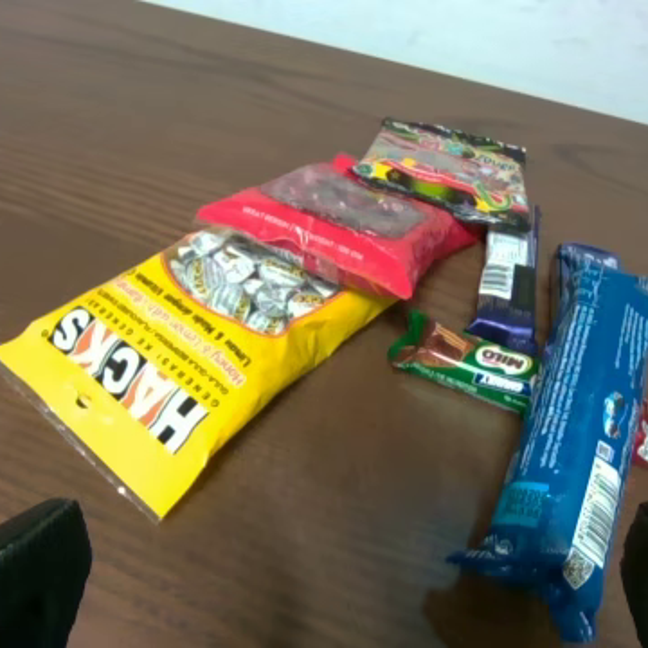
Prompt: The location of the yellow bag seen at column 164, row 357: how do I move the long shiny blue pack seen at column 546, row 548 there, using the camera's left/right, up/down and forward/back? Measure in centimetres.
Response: 14.7 cm left, 6.3 cm up, 5.0 cm forward.

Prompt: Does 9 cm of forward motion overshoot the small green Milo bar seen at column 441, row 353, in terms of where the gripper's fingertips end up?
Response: No.

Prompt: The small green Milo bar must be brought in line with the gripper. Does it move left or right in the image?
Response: Left.

